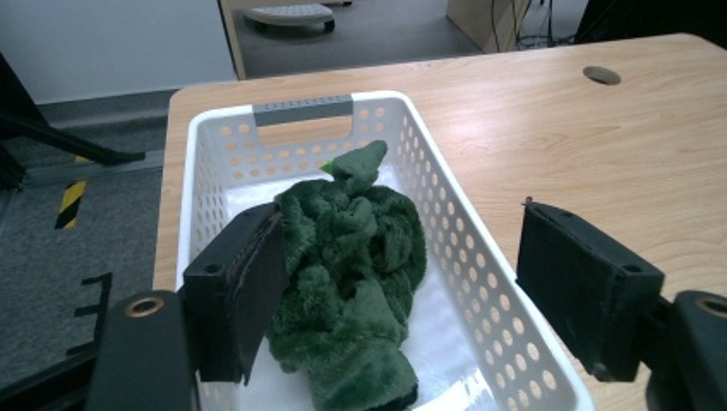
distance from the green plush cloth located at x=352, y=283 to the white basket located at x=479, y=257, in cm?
Around 7.7 centimeters.
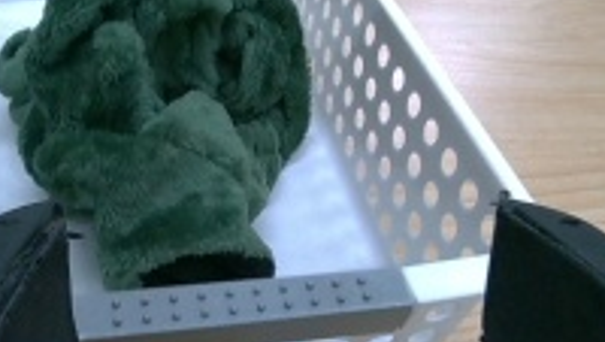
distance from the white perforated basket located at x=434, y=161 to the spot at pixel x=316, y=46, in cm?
Around 11.1 centimeters.
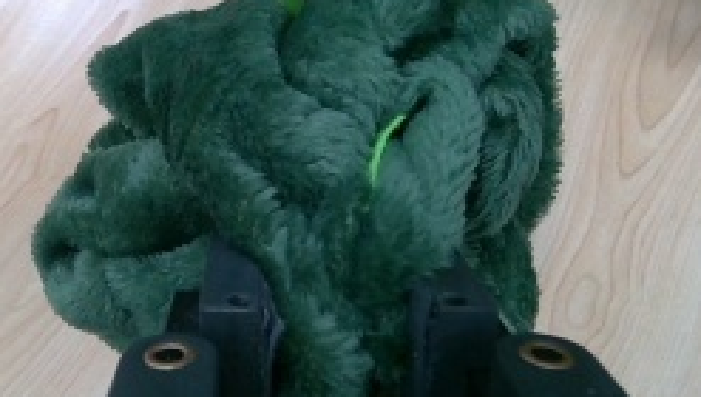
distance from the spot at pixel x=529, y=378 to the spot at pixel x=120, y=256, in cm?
Around 6.8 centimeters.
